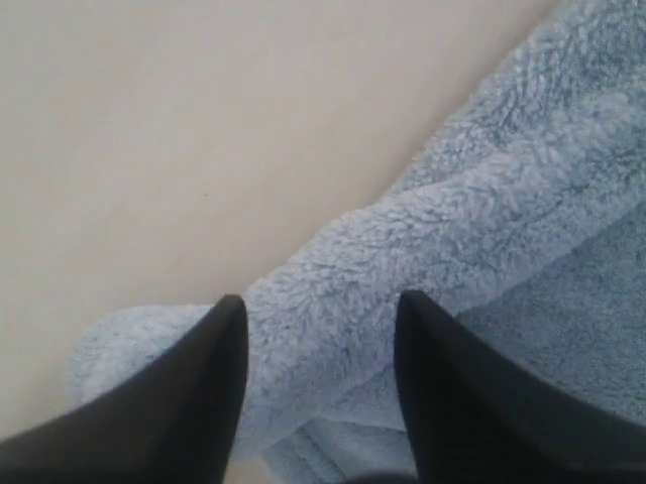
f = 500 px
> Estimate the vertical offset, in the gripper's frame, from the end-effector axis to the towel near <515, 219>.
2.4 cm up
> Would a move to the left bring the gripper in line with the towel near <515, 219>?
no
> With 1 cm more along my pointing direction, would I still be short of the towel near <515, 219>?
yes
